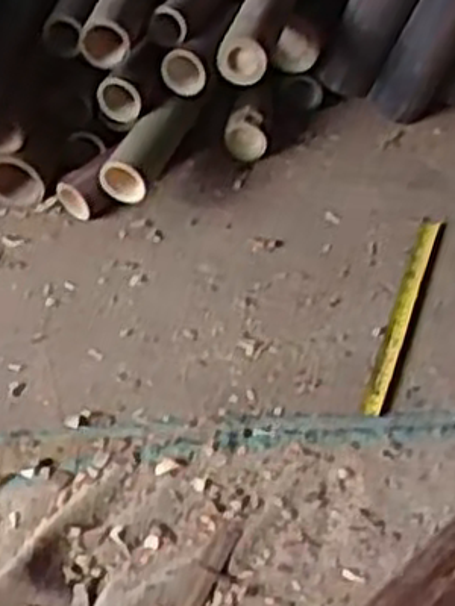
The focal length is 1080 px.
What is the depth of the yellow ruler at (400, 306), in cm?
112.0
